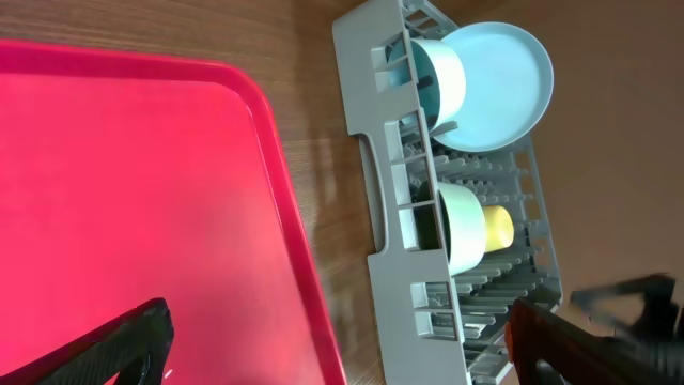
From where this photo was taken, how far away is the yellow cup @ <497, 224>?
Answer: 46.2 cm
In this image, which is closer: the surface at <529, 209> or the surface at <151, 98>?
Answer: the surface at <151, 98>
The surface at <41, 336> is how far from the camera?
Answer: 19.8 cm
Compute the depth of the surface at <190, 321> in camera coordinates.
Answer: 25.8 cm
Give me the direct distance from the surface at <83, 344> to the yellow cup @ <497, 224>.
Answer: 47.2 cm
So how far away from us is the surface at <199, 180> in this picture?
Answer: 28.5 cm
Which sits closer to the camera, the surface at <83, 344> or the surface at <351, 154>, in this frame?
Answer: the surface at <83, 344>
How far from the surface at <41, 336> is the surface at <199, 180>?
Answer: 13.9 cm
